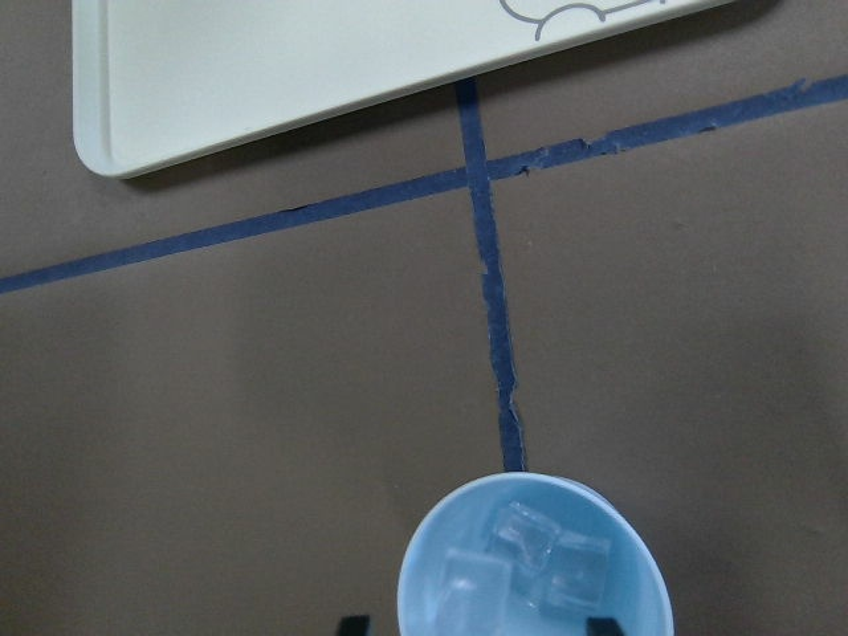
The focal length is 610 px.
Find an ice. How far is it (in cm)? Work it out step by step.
Pixel: (575, 577)
Opposite edges: (571, 609), (582, 535)
Apparent span = sqrt((582 - 571)^2 + (609 - 535)^2) = 75 px
Real span: about 2.8 cm
Distance from the camera = focal length * real span / apparent span = 610 * 2.8 / 75 = 22.8 cm
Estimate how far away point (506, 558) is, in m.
0.235
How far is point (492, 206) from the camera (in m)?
0.277
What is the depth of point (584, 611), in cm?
23.1
